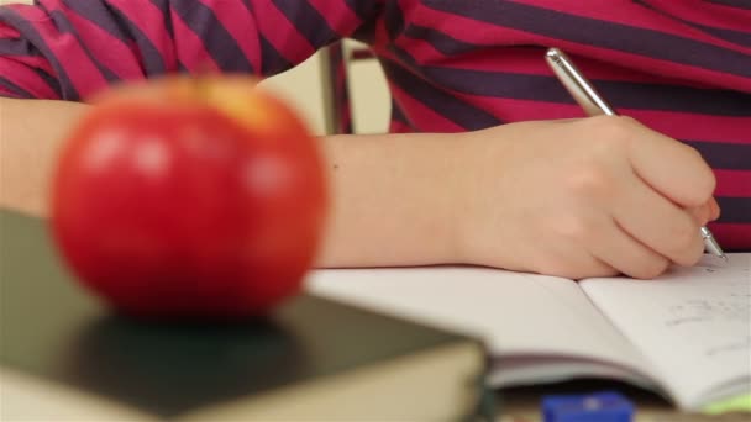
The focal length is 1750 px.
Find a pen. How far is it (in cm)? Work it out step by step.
Location: (602, 107)
Opposite edges: (547, 51), (725, 258)
Size in pixels = sqrt((725 - 547)^2 + (258 - 51)^2) = 273 px
Physical size ≈ 11.9 cm
Distance from the camera = focal length * physical size / size in pixels = 1750 * 11.9 / 273 = 76.3 cm
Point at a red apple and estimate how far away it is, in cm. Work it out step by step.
Location: (189, 198)
Opposite edges: (53, 198), (325, 200)
Size in pixels = sqrt((325 - 53)^2 + (200 - 198)^2) = 272 px
Physical size ≈ 7.2 cm
Distance from the camera = focal length * physical size / size in pixels = 1750 * 7.2 / 272 = 46.3 cm
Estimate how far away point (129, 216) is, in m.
0.459
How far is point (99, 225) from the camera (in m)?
0.462
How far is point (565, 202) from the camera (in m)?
0.693
